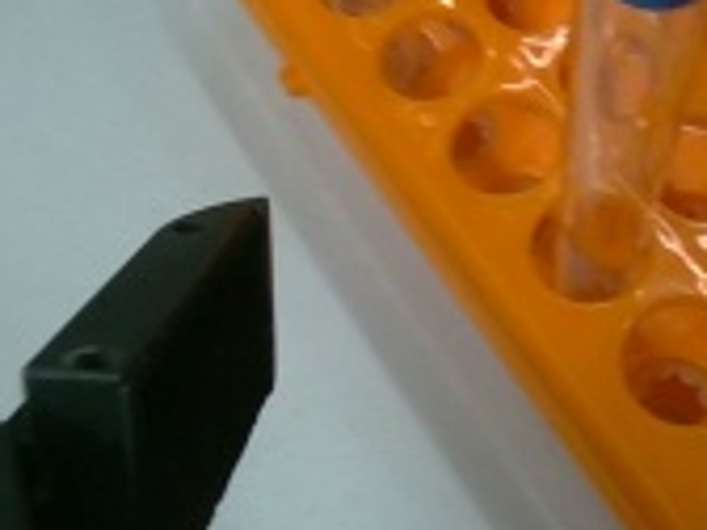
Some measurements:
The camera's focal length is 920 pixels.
sensor-to-surface at (305, 397) distance - 0.19 m
sensor-to-surface at (284, 229) distance - 0.21 m
sensor-to-surface at (208, 456) distance - 0.08 m
sensor-to-surface at (187, 14) distance - 0.24 m
